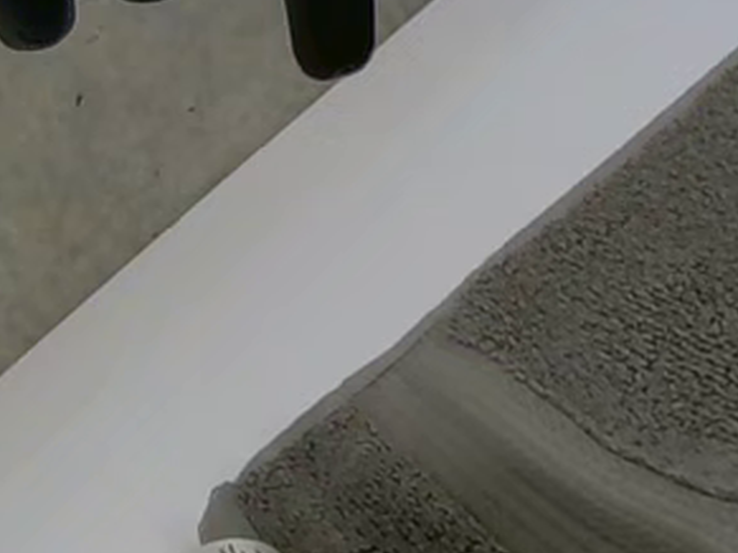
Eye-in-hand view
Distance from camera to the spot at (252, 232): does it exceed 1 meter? no
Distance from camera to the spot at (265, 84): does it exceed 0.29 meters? yes
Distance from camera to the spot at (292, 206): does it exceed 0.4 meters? yes
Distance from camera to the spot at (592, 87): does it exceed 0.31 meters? yes
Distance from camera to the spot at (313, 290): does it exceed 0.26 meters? yes
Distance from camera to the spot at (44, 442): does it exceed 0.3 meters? yes
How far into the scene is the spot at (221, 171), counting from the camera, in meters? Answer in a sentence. Measured from the camera, the spot at (221, 171) is 0.677 meters away.
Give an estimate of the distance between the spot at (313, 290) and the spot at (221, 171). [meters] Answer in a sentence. Taking depth into account, the spot at (313, 290) and the spot at (221, 171) are 0.242 meters apart.
